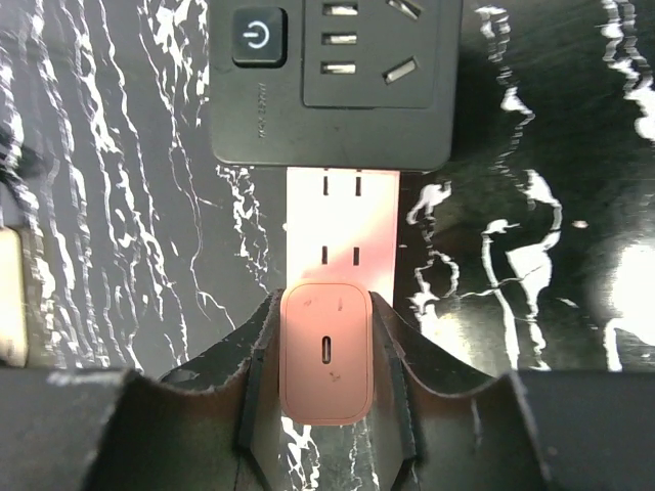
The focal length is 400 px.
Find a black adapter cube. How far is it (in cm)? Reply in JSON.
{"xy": [346, 86], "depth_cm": 11.1}
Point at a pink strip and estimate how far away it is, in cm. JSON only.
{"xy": [344, 222], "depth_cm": 15.9}
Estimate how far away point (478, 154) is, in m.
0.159
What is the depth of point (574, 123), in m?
0.140
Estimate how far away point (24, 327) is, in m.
0.452
